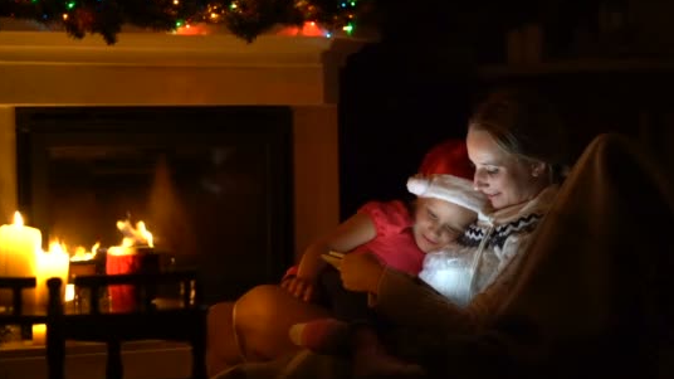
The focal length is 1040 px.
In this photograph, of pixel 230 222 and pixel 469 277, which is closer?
pixel 469 277

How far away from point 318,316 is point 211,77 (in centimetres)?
98

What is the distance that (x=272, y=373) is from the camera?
2026mm

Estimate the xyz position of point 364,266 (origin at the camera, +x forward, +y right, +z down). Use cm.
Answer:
(209, 5, 15)

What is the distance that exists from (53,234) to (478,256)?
136 cm

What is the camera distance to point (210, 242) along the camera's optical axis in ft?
10.1

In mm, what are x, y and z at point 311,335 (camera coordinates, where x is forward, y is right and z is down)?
(1963, -49, 275)

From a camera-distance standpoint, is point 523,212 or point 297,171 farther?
point 297,171

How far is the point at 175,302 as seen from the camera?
260 cm

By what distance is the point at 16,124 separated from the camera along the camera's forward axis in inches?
112

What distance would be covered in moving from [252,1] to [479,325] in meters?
1.21

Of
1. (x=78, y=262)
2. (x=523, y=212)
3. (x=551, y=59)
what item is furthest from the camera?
(x=551, y=59)

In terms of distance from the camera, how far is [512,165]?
6.81ft

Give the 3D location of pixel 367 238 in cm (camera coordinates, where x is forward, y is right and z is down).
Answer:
(246, 7, 12)

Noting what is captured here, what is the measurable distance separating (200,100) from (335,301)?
920mm

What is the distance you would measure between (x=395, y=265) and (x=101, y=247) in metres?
0.97

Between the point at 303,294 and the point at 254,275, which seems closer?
the point at 303,294

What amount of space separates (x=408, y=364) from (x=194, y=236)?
1299 millimetres

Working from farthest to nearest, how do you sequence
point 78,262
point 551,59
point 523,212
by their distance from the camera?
point 551,59 > point 78,262 > point 523,212

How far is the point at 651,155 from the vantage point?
192 cm

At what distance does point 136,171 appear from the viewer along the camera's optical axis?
9.87ft

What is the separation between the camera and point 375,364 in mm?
1896

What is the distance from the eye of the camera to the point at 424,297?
202cm
